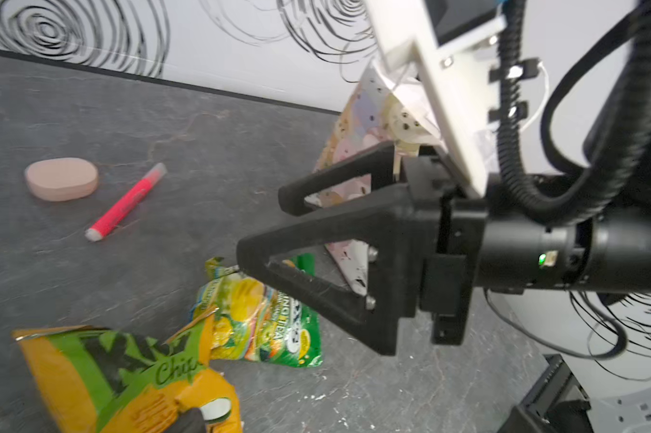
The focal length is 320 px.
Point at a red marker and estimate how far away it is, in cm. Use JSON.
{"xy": [111, 218], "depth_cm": 36.3}
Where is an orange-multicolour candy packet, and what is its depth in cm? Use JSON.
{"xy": [117, 384], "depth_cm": 24.5}
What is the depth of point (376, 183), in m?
0.20
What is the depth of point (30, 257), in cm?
31.6
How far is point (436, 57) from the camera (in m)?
0.12
